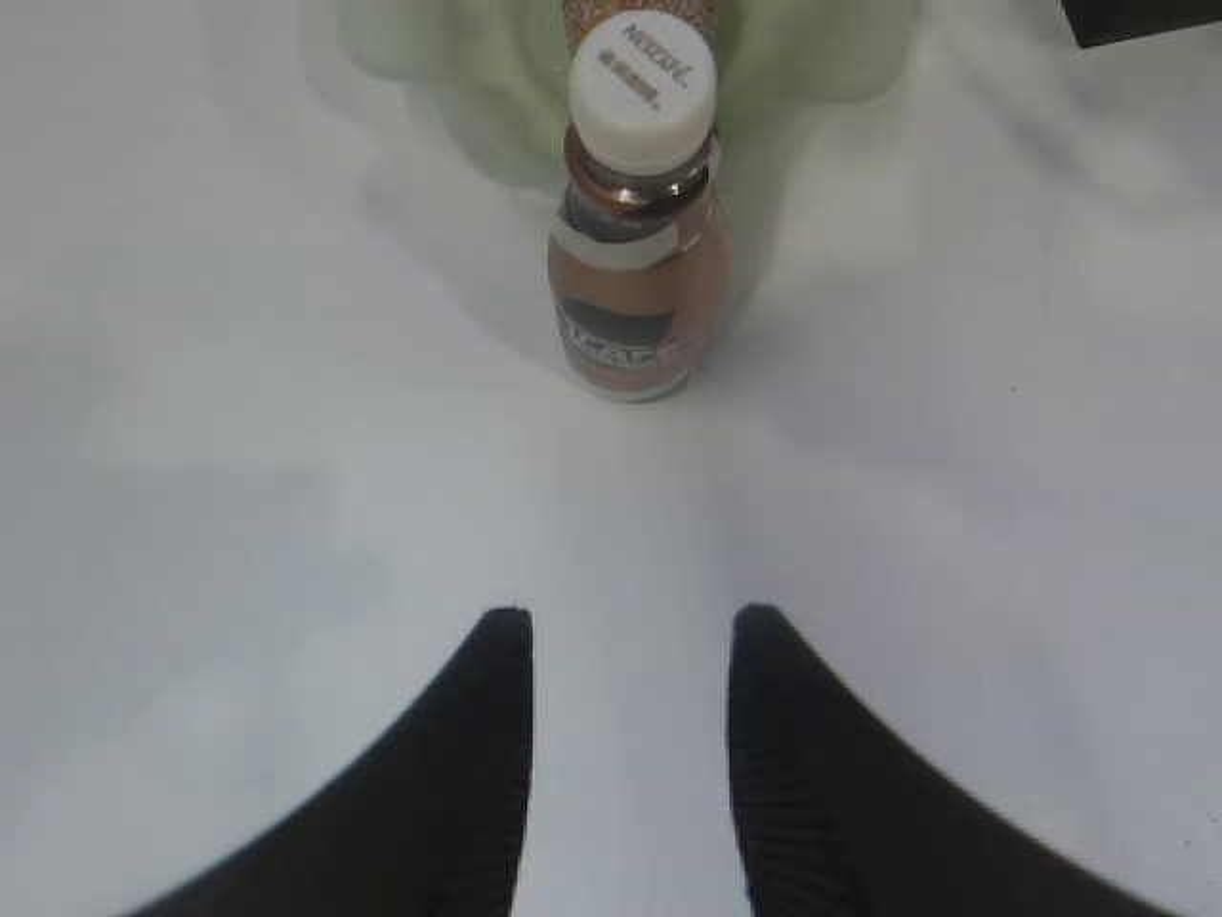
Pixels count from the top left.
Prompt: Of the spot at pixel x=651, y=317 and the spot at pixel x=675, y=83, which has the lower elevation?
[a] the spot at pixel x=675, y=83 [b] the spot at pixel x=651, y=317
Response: b

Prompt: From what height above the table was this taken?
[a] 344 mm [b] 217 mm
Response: a

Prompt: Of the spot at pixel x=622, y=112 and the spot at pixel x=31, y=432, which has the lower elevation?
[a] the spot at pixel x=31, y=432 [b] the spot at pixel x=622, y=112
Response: a

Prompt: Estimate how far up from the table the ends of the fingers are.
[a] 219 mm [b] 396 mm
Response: a

